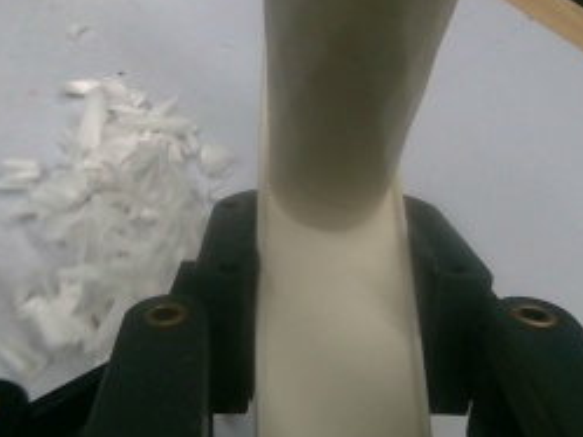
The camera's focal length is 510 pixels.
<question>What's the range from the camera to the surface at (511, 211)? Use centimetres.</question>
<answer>I'd estimate 26.3 centimetres.</answer>
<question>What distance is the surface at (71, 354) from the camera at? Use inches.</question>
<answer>About 7.2 inches from the camera.</answer>
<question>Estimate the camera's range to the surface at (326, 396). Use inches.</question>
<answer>I'd say 3.0 inches.</answer>
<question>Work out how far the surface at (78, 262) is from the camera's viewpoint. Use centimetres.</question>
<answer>20.1 centimetres from the camera.</answer>
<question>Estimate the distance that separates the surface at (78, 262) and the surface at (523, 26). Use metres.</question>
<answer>Straight line: 0.334 metres.</answer>
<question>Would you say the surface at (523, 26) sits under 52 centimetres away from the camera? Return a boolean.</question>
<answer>True</answer>
